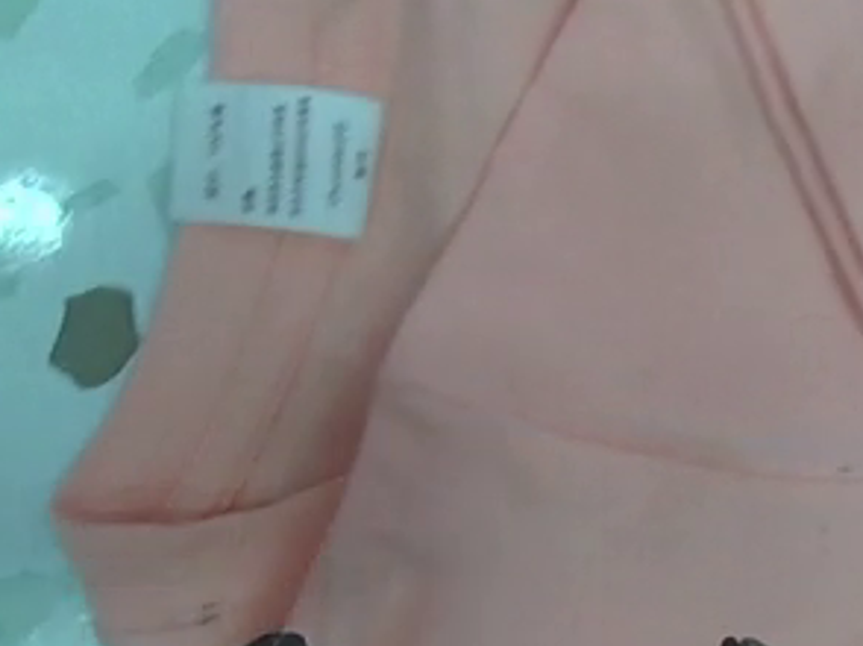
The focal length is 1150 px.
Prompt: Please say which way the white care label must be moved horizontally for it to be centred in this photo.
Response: right

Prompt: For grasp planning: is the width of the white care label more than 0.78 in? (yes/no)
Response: yes

